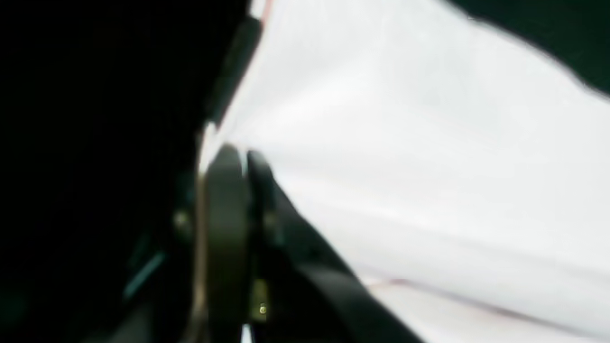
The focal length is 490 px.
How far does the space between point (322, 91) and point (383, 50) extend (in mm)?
27

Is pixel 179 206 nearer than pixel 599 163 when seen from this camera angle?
Yes

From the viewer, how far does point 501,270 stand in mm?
167

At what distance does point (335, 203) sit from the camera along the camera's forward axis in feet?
0.50

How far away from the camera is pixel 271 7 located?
0.509ft

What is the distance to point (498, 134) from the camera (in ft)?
0.57

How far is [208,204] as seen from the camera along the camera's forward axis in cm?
10.0

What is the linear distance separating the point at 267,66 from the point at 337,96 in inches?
0.93

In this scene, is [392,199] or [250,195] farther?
[392,199]

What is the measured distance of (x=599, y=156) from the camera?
0.629ft

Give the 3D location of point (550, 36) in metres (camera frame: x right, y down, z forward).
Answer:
(0.085, -0.047, 0.194)

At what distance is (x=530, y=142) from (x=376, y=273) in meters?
0.07

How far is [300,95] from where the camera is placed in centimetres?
15.4

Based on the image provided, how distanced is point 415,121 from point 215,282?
95 mm

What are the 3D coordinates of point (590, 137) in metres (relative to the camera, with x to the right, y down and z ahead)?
(0.097, -0.011, 0.191)

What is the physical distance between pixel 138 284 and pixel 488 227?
126mm

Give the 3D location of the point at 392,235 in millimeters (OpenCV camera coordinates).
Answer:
(26, 20, 159)

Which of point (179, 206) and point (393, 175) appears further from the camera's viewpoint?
point (393, 175)

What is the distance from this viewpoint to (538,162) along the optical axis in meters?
0.18

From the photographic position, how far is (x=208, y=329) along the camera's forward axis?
9.8 cm
